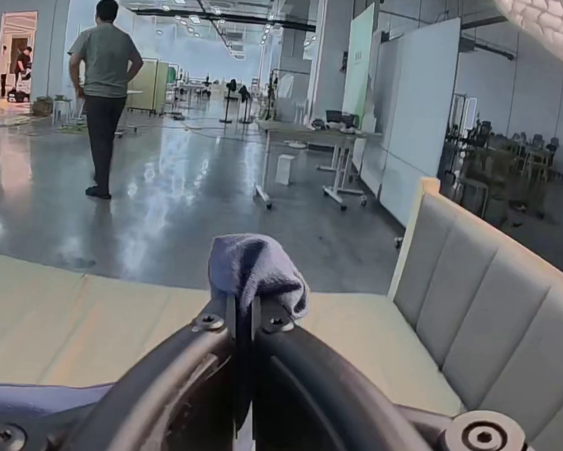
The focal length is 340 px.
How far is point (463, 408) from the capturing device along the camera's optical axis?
0.629m

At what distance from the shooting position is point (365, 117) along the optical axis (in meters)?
3.403

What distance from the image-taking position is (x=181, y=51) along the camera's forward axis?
19.666 feet

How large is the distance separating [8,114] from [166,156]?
4.154 m

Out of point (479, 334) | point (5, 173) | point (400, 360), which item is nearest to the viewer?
point (479, 334)

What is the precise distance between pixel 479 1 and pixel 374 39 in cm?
553.5

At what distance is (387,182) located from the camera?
3.313 meters

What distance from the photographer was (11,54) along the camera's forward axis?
4.830 meters

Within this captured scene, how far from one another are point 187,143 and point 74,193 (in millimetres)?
2537

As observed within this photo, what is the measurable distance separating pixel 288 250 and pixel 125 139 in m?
3.686

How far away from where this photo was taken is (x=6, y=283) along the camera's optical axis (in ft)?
2.424

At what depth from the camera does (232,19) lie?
579.0 cm

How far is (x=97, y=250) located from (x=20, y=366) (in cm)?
148.2

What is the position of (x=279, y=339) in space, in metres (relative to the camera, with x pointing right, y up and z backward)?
(0.000, -0.030, -0.086)

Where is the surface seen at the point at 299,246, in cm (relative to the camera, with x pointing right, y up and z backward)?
(12.6, -15.1, -242.8)

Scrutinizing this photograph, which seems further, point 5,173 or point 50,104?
point 50,104

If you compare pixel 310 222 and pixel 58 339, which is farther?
pixel 310 222

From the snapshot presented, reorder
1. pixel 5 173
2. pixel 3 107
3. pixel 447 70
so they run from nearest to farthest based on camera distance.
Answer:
pixel 447 70
pixel 5 173
pixel 3 107

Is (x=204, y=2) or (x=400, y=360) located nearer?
(x=400, y=360)

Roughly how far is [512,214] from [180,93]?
20.140ft

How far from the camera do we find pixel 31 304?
71.2cm

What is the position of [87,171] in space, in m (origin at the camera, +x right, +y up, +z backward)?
(-2.082, 0.509, -3.200)

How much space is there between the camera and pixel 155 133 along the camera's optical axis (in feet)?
17.373
